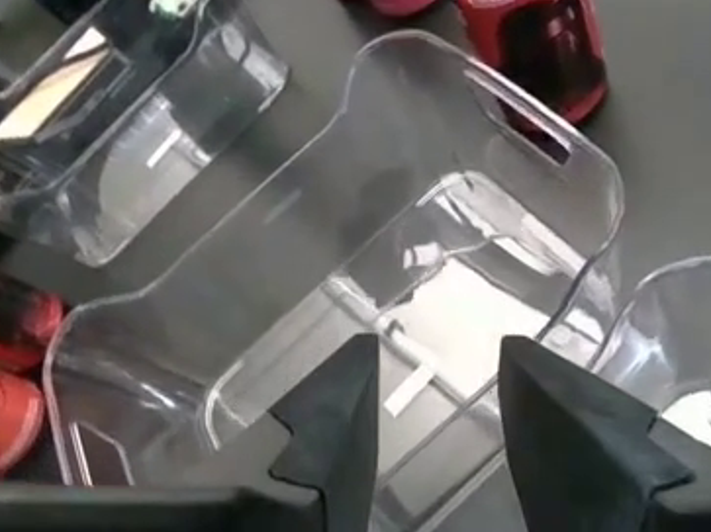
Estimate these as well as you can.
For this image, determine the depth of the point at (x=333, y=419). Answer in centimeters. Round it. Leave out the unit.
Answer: 7
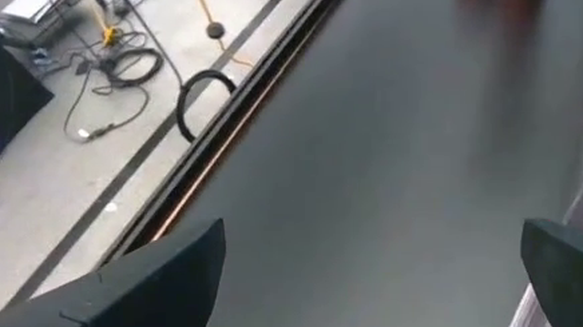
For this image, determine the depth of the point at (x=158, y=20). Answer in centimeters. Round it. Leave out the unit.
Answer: 241
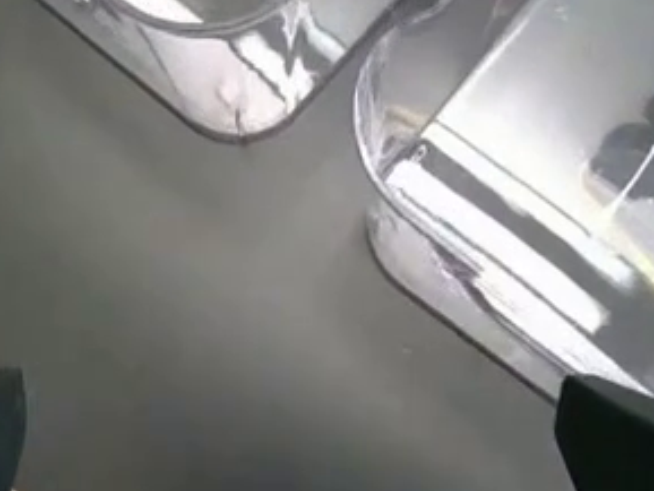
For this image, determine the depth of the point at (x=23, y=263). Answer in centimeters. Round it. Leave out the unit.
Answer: 26
